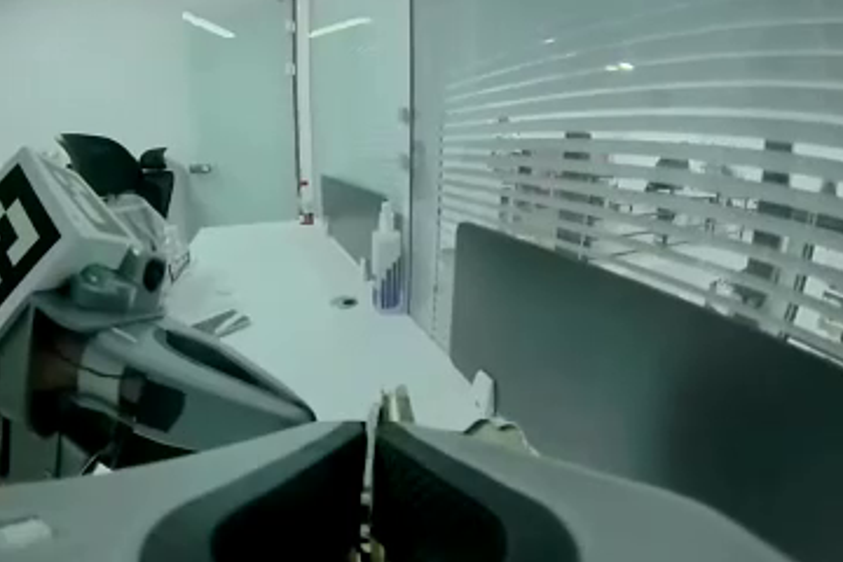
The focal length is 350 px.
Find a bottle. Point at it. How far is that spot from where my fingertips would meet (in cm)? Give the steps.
Where the fingertips would meet: at (353, 406), depth ≈ 10.7 cm
Bottle: at (387, 270), depth ≈ 70.2 cm
Forward = object depth − fingertip depth = 70.2 − 10.7 = 59.5 cm
Right of the fingertips ≈ 3.1 cm
Down from the fingertips ≈ 0.5 cm
Total distance = √(forward² + right² + down²) = √(59.5² + 3.1² + 0.5²) = 59.6 cm
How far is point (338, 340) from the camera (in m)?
0.641
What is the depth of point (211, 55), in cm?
203.1
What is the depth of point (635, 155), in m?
0.262
